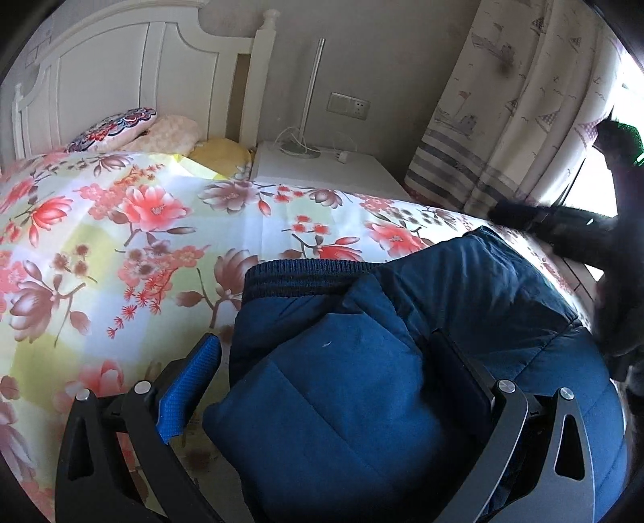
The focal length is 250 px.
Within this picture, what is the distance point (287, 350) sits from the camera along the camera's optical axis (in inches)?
3.51

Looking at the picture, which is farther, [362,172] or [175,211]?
[362,172]

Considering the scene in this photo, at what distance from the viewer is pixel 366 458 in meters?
0.06

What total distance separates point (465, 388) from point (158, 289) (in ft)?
0.70

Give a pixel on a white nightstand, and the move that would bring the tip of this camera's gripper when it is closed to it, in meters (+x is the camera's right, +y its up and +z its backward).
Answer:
(322, 169), offset (0.000, 0.366, -0.673)

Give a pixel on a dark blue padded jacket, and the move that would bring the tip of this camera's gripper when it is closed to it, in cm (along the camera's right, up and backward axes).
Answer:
(402, 362), offset (3.3, -0.4, 3.9)

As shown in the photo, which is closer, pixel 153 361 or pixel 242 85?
pixel 153 361

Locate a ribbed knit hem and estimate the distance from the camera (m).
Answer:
[298,277], 0.138 m

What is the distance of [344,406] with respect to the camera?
0.235 ft

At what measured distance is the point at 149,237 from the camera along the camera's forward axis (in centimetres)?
20.1

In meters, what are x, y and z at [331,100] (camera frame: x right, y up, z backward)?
(0.038, 0.679, -0.854)

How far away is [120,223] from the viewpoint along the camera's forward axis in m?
0.18

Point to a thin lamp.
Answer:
(310, 92)

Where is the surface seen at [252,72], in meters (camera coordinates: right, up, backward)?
(-0.258, 0.713, -0.678)

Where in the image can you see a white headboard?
(120, 76)

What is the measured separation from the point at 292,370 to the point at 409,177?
959mm

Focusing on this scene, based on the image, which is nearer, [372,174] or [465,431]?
[465,431]

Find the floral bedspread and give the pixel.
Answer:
(100, 241)

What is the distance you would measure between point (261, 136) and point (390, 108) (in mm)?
578

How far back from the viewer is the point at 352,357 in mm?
87

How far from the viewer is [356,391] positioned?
7.6 cm

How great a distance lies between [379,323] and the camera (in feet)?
0.35

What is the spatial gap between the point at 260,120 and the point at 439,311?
1.00 metres
